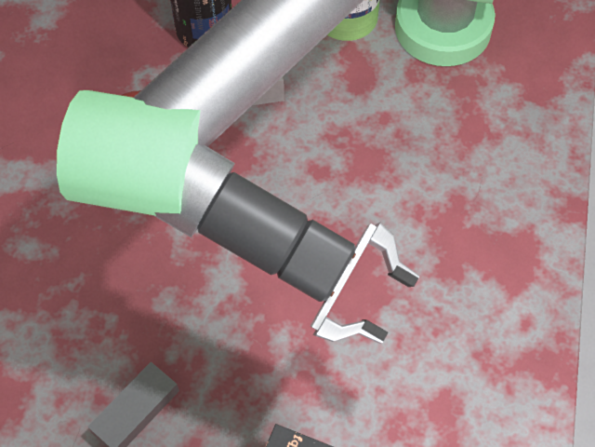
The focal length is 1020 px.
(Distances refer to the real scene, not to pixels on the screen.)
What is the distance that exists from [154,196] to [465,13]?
1.762 ft

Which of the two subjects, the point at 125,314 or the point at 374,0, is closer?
the point at 125,314

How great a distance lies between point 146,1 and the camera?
4.086 feet

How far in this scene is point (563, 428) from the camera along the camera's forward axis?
986 millimetres

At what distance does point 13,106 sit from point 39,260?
20.5 cm

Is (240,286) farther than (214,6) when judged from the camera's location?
No

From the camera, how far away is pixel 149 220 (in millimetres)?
1099

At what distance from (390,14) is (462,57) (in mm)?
112

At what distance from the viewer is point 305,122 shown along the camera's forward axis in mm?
1159

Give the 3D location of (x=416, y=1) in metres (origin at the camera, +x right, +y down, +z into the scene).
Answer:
(0.139, -0.261, 1.198)

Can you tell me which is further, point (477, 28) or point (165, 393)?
point (477, 28)

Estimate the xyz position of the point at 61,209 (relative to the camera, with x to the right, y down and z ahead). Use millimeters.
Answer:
(-256, -15, 1106)

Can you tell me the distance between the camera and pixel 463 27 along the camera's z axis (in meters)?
1.175

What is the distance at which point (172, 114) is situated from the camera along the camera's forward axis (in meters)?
0.765

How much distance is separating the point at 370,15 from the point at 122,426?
21.63 inches

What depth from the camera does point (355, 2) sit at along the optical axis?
83.4 cm

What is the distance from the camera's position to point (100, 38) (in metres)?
1.218
